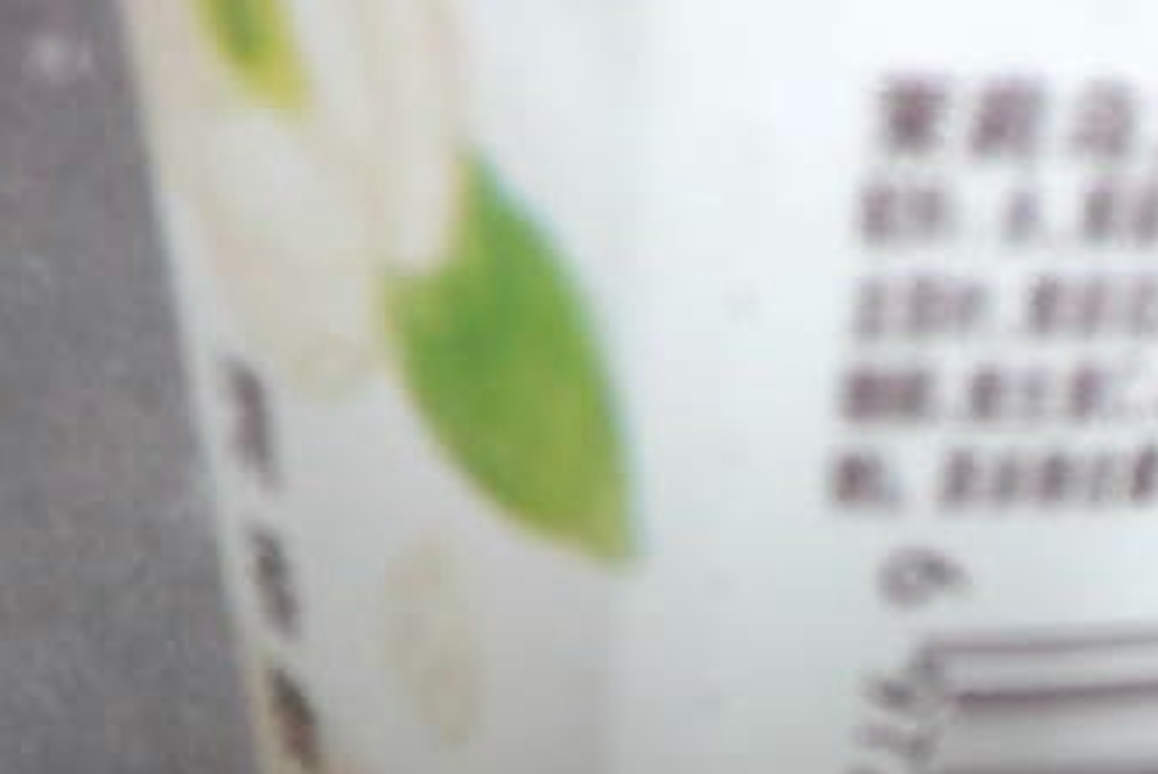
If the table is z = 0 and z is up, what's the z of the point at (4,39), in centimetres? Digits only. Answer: 0.0
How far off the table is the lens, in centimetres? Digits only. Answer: 19.4
